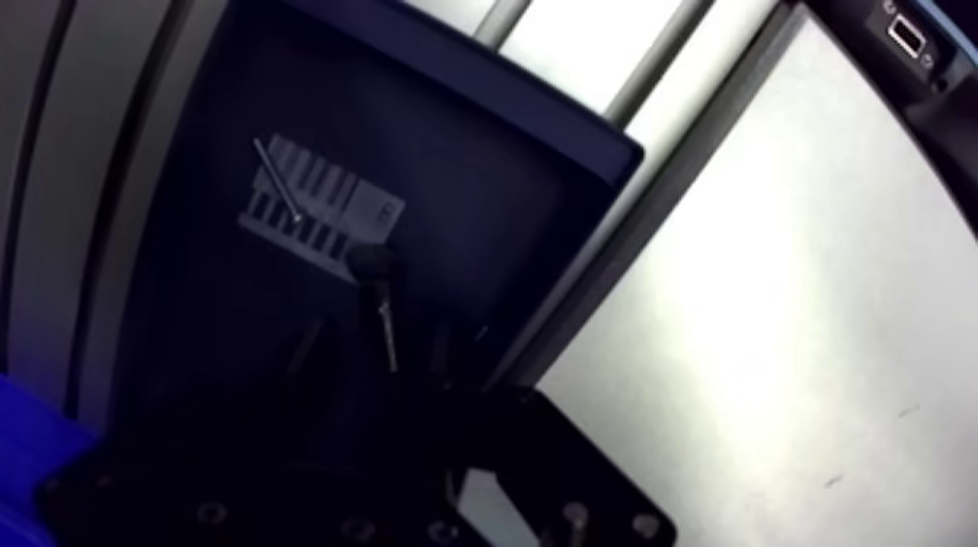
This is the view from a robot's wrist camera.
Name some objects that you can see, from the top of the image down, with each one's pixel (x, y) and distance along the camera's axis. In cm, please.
gray slotted plate: [341, 210], 18.1 cm
black handled tool: [371, 265], 18.2 cm
metal screw: [213, 512], 7.9 cm

